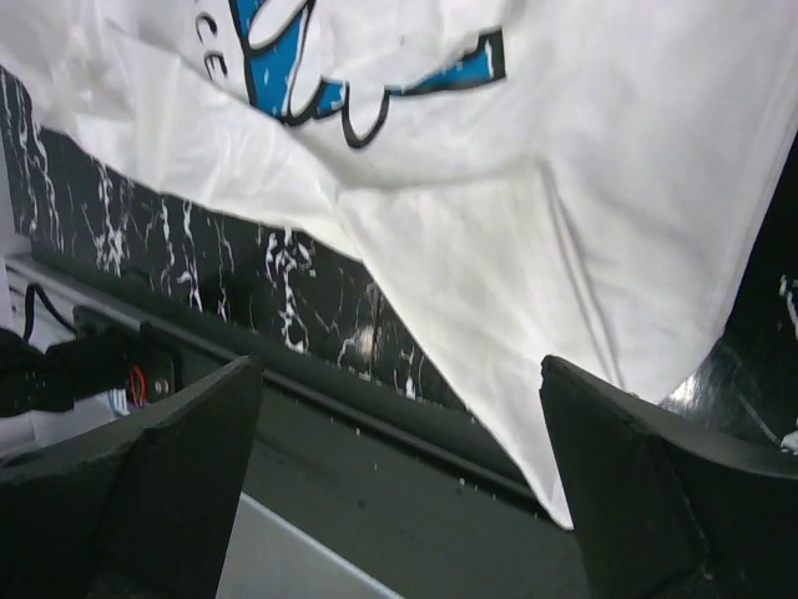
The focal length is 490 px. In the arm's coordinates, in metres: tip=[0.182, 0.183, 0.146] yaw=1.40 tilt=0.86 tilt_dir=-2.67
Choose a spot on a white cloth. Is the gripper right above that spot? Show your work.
White cloth: at (561, 194)
Spot straight below the gripper: (541, 298)
Gap right in the picture ≈ 0.004 m
Gap up in the picture ≈ 0.052 m
Picture right, in the arm's axes = (cos(yaw), sin(yaw)) = (cos(1.40), sin(1.40)) = (0.170, 0.985)
Picture up, in the arm's axes = (-sin(yaw), cos(yaw)) = (-0.985, 0.170)
Move = gap right * picture right + gap up * picture up = 0.004 * (0.170, 0.985) + 0.052 * (-0.985, 0.170) = (-0.051, 0.013) m
Goal = tip + move = (0.182, 0.183) + (-0.051, 0.013) = (0.131, 0.196) m
Length of the move = sqrt((-0.051)^2 + 0.013^2) = 0.053 m
Lined up (within 0.02 m)? 0.053 >= 0.02, so no
